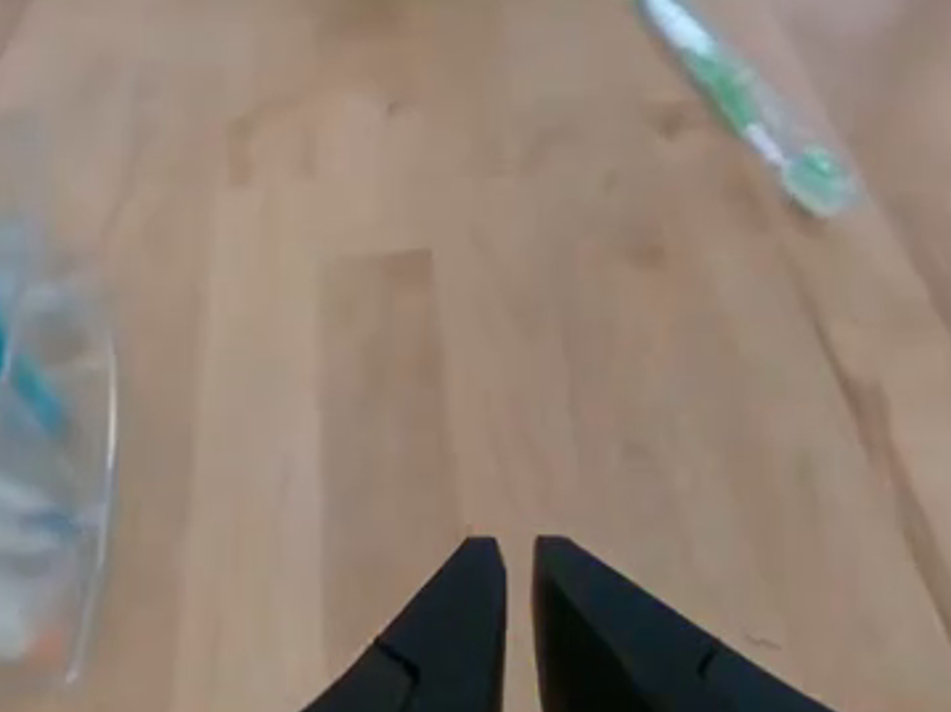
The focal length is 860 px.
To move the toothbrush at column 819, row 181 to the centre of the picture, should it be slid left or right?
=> Left
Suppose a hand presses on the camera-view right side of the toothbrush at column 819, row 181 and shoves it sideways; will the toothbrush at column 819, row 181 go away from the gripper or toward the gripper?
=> Toward the gripper
